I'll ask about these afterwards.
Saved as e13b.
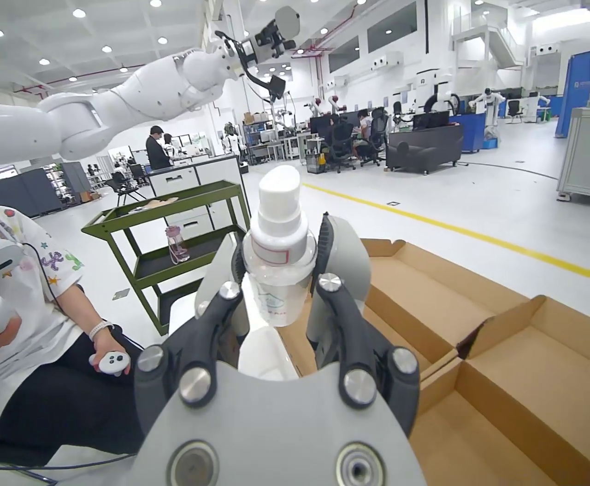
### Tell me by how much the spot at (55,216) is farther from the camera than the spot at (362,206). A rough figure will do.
7 feet.

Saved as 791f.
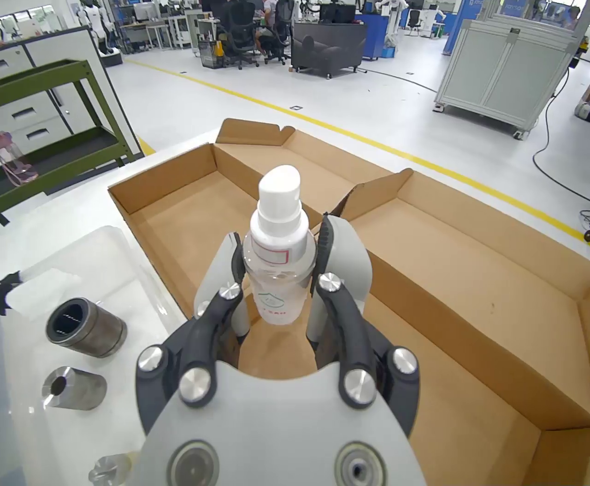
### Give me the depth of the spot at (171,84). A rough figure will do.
10 feet.

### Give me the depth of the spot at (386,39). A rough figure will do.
12 feet.

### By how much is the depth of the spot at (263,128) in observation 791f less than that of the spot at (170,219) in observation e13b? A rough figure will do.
4 feet.

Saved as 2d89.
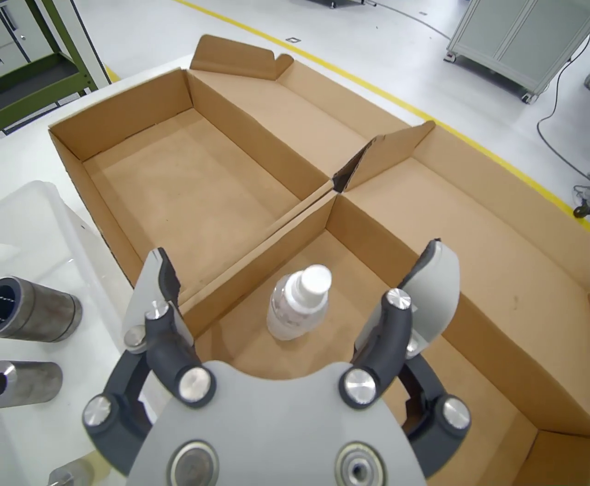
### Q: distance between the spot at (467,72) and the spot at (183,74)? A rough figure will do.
9 feet.

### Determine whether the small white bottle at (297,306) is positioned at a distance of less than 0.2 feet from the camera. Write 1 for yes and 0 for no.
0

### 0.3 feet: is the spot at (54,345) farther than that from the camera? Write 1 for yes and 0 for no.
1

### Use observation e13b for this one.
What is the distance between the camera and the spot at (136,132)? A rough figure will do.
18 feet.

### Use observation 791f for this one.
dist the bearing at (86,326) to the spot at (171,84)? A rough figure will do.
13 feet.

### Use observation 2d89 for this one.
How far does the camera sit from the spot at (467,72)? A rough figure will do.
6 feet.

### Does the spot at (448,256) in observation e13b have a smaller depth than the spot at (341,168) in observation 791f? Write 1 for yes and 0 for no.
0

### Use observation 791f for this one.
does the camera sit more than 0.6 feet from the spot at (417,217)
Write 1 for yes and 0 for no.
1

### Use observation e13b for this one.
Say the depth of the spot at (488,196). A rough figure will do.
7 feet.

